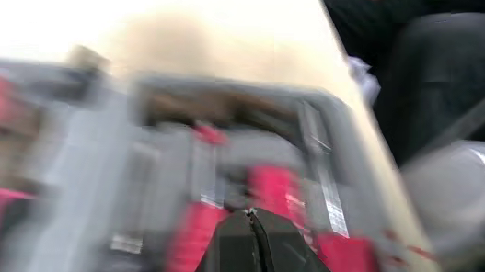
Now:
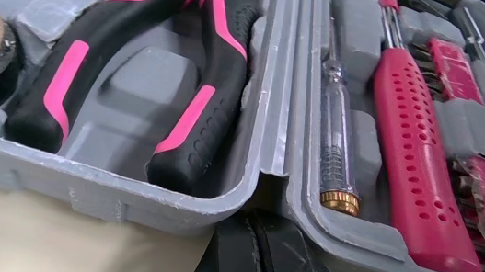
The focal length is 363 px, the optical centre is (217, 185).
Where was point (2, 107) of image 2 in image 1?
out of view
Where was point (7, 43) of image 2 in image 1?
out of view
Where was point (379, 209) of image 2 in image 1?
out of view
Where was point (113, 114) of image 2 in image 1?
out of view
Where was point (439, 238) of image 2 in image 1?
out of view
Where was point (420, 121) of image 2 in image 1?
out of view
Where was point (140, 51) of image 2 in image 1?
out of view
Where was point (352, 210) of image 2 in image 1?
out of view
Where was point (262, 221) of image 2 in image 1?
on the gripper
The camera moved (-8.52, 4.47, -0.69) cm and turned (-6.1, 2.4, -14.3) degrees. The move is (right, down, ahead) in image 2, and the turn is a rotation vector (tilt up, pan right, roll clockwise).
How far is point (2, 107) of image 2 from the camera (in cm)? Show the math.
Same point in image 1: out of view, so can't triangulate
Estimated depth ≈ 9.3 cm
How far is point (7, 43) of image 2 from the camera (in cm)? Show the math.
Same point in image 1: out of view, so can't triangulate
Estimated depth ≈ 9.2 cm
